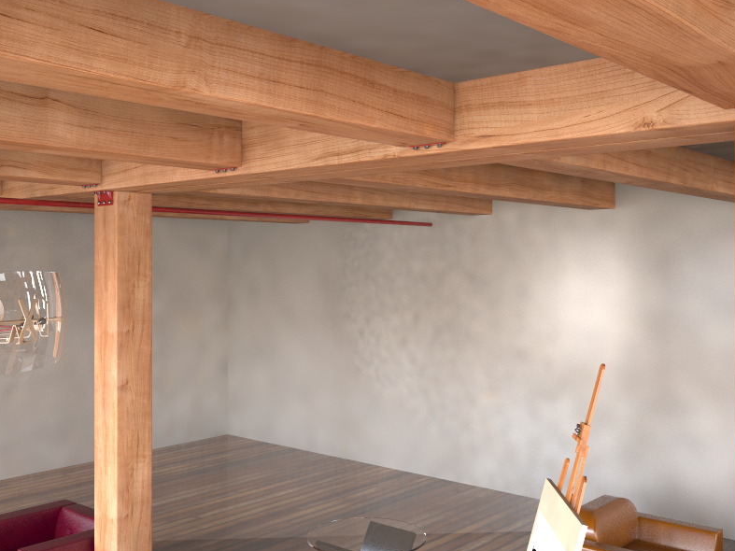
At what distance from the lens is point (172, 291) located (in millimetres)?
11715

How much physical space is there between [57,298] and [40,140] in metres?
1.90

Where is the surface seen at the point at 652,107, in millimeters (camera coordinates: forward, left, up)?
(3134, -1083, 638)

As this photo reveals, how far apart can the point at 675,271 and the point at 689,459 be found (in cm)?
181

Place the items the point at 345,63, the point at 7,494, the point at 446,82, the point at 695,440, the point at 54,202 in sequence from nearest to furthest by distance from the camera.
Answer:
the point at 345,63 < the point at 446,82 < the point at 54,202 < the point at 695,440 < the point at 7,494

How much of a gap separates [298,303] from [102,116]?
756cm

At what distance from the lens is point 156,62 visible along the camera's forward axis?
2.53 m

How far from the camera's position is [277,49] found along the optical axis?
291 cm

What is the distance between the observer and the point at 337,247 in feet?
36.0

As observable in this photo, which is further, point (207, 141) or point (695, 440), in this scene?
point (695, 440)

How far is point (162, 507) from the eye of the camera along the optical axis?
8.78 meters

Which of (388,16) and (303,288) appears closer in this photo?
(388,16)

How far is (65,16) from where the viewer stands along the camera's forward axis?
2.30 metres

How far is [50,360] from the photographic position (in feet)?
7.02

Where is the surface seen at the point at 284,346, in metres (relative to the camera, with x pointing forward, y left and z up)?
(11.67, 1.17, -0.99)

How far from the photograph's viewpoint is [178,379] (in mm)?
11819

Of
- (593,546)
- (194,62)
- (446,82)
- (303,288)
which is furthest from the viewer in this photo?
(303,288)

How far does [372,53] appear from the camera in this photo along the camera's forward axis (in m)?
3.20

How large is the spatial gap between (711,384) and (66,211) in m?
6.69

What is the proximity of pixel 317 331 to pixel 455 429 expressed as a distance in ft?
8.20

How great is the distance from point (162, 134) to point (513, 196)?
3.49 meters

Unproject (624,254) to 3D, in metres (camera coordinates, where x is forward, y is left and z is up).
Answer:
(8.38, -2.60, 0.21)

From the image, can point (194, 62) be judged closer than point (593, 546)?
Yes
